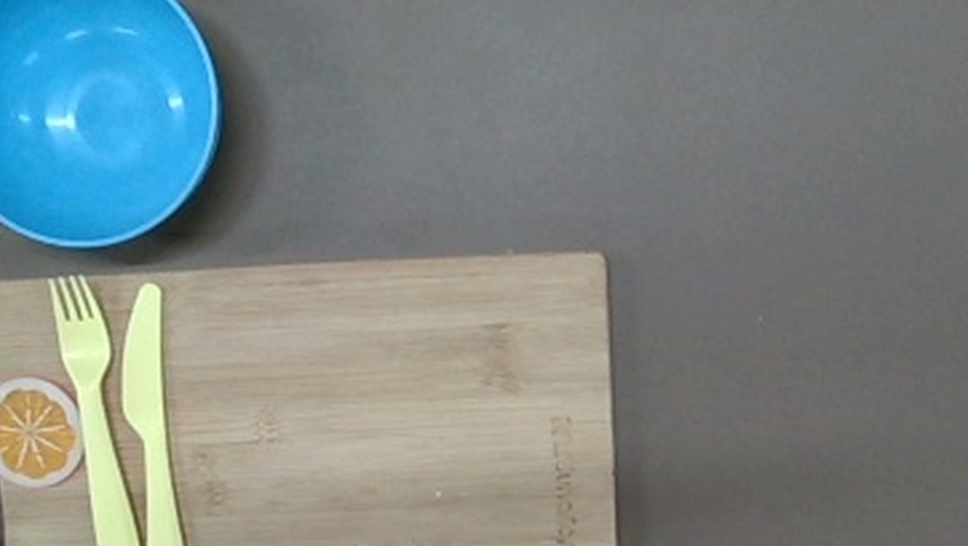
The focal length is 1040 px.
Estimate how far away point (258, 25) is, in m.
0.53
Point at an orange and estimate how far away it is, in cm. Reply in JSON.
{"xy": [30, 424], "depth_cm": 53.9}
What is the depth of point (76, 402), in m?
0.54
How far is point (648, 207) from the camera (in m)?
0.54
